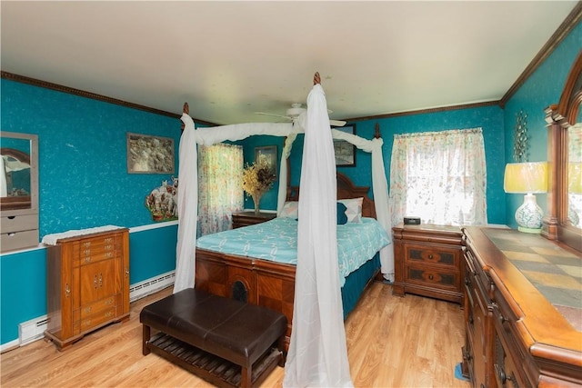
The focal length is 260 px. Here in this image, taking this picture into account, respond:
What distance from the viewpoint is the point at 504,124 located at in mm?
3234

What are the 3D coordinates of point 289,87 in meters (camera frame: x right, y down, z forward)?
(-0.01, -1.09, 2.71)

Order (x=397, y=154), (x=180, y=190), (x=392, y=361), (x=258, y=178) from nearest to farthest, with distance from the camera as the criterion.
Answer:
(x=392, y=361)
(x=180, y=190)
(x=397, y=154)
(x=258, y=178)

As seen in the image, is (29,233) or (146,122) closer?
(29,233)

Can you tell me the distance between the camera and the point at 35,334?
245cm

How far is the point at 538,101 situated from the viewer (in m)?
2.13

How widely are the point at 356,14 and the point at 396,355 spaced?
2.55 meters

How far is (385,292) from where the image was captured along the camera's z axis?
3508mm

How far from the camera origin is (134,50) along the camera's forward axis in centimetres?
194

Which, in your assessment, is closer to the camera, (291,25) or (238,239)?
(291,25)

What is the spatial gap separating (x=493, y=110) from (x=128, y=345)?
4766mm

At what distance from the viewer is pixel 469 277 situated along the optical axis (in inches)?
70.7

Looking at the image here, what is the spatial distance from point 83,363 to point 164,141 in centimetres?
264

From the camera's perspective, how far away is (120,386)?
187cm

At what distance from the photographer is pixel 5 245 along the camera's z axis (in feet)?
7.54

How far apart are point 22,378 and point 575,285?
11.1 feet

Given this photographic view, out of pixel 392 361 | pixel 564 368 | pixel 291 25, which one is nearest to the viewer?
pixel 564 368

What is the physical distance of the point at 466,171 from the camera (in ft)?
11.3

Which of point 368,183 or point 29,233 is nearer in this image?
point 29,233

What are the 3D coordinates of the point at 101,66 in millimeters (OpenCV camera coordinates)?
(-1599, -1074, 2219)

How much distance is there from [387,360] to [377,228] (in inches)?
64.3

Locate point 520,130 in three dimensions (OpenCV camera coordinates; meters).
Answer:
(2.23, -0.62, 2.56)

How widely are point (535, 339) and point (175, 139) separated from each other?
411 cm
